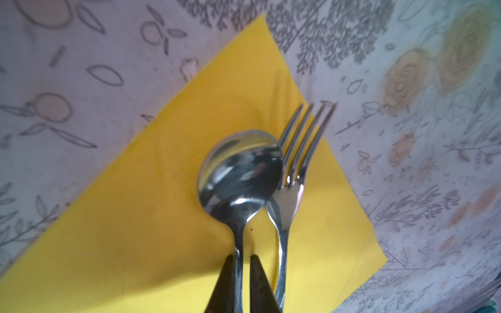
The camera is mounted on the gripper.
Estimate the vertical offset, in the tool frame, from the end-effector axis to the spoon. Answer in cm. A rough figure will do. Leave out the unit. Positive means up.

5

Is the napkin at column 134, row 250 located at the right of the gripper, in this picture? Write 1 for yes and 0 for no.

0

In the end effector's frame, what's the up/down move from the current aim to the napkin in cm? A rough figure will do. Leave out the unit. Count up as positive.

2

